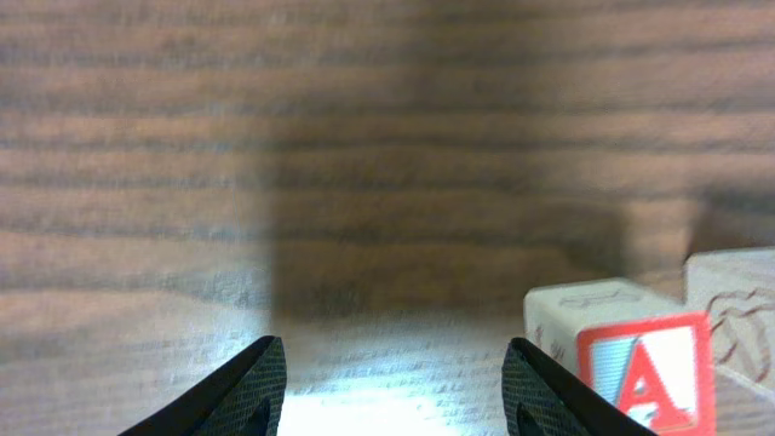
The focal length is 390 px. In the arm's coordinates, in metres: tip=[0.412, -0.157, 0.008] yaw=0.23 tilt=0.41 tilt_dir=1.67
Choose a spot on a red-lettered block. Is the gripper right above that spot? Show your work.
Red-lettered block: at (625, 338)
Where the gripper would land: (383, 334)
Offset right in the image ≈ 0.051 m
Offset up in the image ≈ 0.010 m
Image right, in the arm's axes = (cos(yaw), sin(yaw)) = (cos(0.23), sin(0.23)) = (0.974, 0.228)
Image up, in the arm's axes = (-sin(yaw), cos(yaw)) = (-0.228, 0.974)
Move = offset right × image right + offset up × image up = 0.051 × (0.974, 0.228) + 0.010 × (-0.228, 0.974) = (0.047, 0.021) m
New position = tip + move = (0.412, -0.157) + (0.047, 0.021) = (0.459, -0.136) m
Distance to move = √(0.047² + 0.021²) = 0.051 m
Lined up (within 0.02 m)? 0.051 ≥ 0.02, so no
